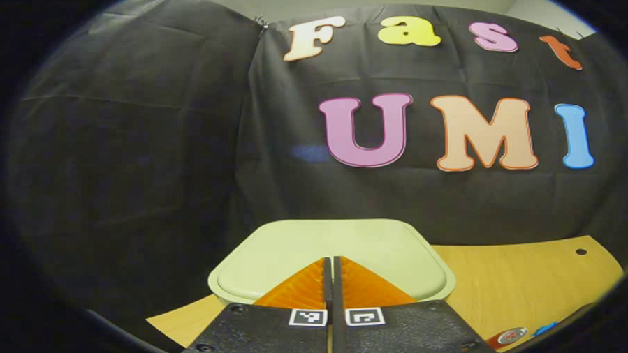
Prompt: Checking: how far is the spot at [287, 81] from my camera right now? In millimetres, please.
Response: 820 millimetres

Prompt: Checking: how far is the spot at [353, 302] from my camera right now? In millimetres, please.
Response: 86 millimetres

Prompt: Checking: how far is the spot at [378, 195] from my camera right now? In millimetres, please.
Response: 710 millimetres

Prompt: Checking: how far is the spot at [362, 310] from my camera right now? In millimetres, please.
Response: 73 millimetres

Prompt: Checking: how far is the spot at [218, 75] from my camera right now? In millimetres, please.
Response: 715 millimetres

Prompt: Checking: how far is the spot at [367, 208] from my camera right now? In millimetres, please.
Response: 738 millimetres

